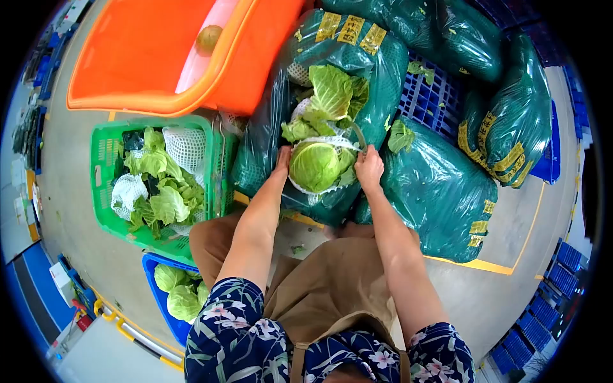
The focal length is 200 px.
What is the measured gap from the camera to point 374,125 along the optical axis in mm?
505

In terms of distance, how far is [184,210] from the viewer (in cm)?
63.7

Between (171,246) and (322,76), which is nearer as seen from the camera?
(322,76)

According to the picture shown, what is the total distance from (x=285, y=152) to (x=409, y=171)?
38.5 cm

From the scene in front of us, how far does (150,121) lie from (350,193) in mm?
683

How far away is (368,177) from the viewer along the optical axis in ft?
1.527

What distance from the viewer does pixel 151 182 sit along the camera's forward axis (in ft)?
1.911

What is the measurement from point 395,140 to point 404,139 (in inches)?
1.20

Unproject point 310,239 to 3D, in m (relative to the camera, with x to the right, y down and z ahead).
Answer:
(0.060, 0.218, 0.916)

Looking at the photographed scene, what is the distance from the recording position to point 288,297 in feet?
1.439

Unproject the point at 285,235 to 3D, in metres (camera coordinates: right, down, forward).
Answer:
(-0.059, 0.192, 0.887)

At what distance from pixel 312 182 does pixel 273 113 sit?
0.721ft

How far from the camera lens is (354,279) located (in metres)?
0.447

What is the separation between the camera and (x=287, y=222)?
2.857ft

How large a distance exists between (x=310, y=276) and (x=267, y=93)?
1.691 feet

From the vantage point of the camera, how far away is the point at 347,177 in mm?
502

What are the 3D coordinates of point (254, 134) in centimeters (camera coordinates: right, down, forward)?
(-12.5, -16.9, 53.0)

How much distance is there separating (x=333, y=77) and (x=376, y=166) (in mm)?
277

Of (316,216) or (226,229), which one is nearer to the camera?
(226,229)

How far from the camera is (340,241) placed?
0.518 meters
